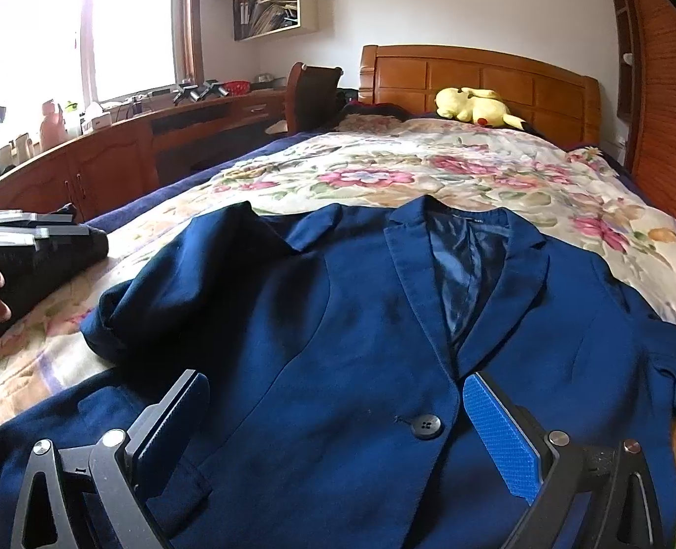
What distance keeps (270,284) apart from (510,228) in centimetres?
30.9

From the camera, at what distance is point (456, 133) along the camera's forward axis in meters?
1.145

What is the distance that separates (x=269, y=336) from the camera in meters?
0.221

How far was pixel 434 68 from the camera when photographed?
1325 millimetres

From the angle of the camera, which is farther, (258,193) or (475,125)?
(475,125)

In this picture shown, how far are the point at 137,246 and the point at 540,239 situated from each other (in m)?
0.586

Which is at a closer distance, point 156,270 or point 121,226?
point 156,270

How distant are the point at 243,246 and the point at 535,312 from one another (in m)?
0.293

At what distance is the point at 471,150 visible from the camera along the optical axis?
99.3cm

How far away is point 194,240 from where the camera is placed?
24.7 cm

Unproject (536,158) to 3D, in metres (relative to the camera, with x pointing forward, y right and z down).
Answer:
(0.927, 0.765, -0.455)

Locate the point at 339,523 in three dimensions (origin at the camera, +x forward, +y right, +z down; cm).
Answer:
(10.9, 0.1, 11.8)

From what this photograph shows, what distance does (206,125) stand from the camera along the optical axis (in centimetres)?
122.8

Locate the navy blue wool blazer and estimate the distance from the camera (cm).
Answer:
(338, 345), 22.1 cm

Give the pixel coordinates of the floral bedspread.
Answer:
(437, 173)

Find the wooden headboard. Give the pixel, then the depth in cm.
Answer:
(481,74), 122.6 cm

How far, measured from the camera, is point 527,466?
57 millimetres

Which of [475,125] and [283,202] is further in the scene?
[475,125]

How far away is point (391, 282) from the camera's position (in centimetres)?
29.1

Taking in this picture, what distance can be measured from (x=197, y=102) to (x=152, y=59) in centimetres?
60.8
